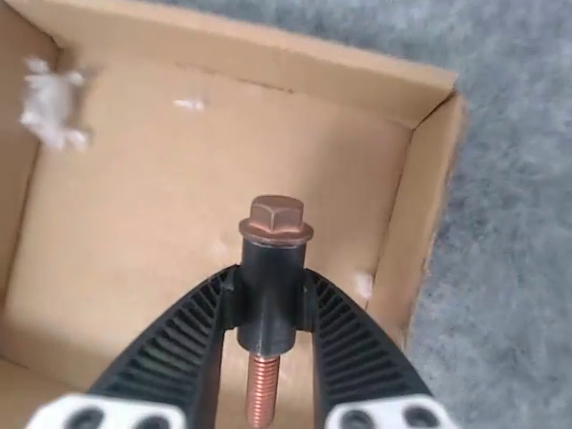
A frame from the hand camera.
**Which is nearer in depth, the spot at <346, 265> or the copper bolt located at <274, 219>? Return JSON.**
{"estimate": "copper bolt located at <274, 219>"}

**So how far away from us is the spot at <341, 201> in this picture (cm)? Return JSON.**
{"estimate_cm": 16.5}

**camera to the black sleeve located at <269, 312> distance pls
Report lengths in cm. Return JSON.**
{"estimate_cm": 11.4}

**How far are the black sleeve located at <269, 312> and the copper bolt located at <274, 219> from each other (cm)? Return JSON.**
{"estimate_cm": 2.7}

